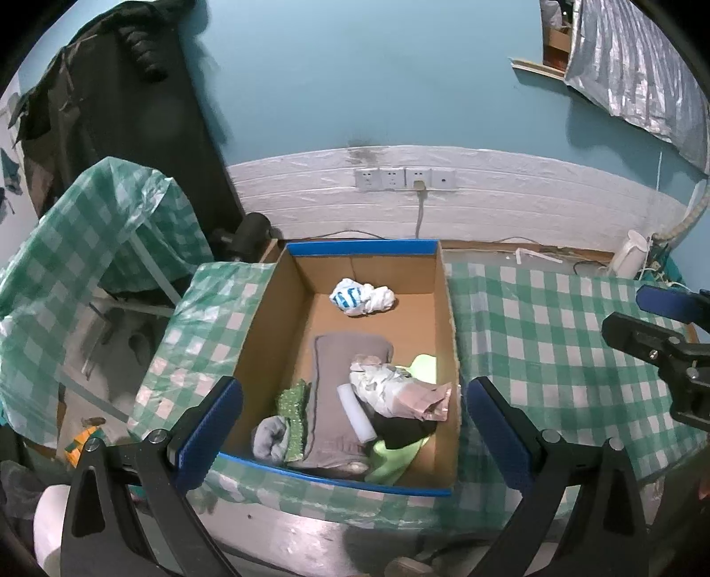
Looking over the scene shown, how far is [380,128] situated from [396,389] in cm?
77.5

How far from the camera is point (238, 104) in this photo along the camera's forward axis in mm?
684

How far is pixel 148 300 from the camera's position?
2.312 feet

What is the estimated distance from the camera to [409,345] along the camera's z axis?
384mm

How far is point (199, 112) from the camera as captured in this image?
67.2 cm

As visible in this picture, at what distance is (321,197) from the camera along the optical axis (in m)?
0.956

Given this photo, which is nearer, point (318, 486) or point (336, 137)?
point (318, 486)

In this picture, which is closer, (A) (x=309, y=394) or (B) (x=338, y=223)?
(A) (x=309, y=394)

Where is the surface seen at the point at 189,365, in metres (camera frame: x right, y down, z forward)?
(-0.293, 0.118, 0.413)

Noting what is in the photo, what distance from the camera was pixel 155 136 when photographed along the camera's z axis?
531 mm

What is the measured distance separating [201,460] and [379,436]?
26.4cm

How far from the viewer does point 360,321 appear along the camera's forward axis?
424mm

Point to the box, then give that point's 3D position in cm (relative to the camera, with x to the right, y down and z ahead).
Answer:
(359, 247), at (0.9, -7.4, 38.0)

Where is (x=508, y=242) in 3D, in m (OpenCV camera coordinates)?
(0.621, -0.226, 0.948)

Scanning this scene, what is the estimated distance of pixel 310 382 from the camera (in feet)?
1.208

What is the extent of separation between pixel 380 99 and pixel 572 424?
883 millimetres

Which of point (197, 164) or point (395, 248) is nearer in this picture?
point (395, 248)

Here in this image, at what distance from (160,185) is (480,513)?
2.314 feet
